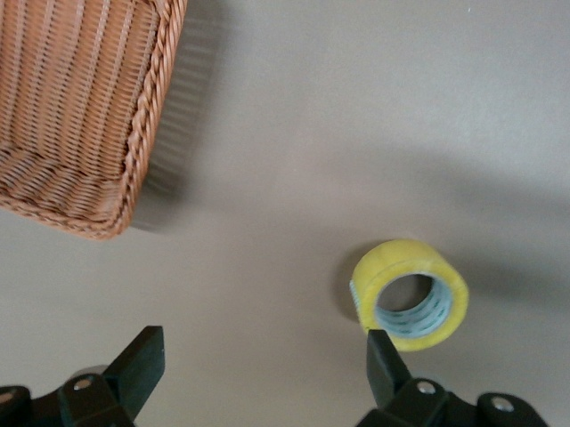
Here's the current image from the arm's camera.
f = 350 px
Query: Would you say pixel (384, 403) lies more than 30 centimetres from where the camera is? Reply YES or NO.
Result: NO
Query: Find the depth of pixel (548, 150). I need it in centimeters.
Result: 34.5
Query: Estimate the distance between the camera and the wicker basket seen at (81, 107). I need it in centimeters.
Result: 32.6
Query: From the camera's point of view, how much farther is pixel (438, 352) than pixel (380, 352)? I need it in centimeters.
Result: 30.0
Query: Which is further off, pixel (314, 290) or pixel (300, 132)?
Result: pixel (314, 290)
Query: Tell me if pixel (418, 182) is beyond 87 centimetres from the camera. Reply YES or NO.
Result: NO
